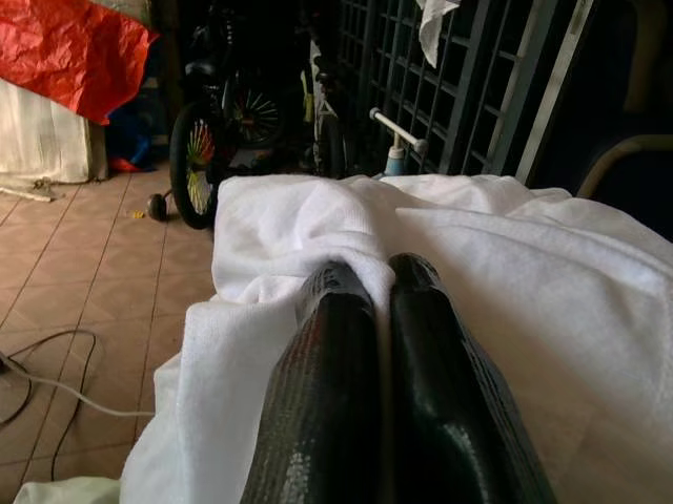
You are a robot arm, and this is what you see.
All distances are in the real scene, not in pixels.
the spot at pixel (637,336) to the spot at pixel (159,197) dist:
57.8 inches.
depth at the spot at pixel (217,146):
55.3 inches.
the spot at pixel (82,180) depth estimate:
62.0 inches.
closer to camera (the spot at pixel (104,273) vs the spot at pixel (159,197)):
The spot at pixel (104,273).
